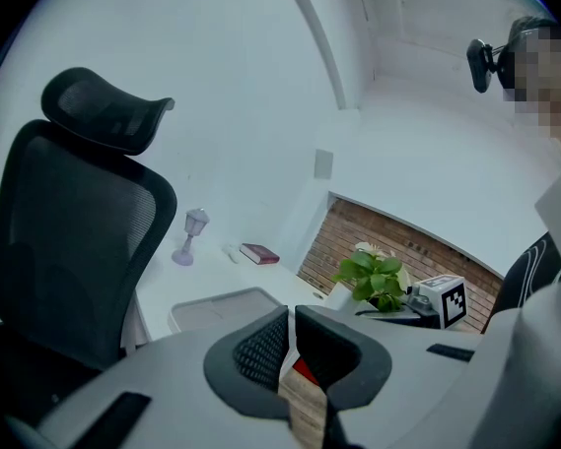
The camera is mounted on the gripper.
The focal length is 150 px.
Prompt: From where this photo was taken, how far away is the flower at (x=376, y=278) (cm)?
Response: The camera is 15.1 cm from the flower at (x=376, y=278).

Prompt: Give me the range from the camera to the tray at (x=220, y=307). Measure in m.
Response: Roughly 0.309 m.

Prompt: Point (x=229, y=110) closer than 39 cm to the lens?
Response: No.

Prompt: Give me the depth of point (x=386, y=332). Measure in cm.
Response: Approximately 5.0 cm.

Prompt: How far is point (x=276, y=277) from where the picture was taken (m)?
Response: About 0.725 m from the camera.

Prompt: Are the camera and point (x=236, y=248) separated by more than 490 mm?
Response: Yes.

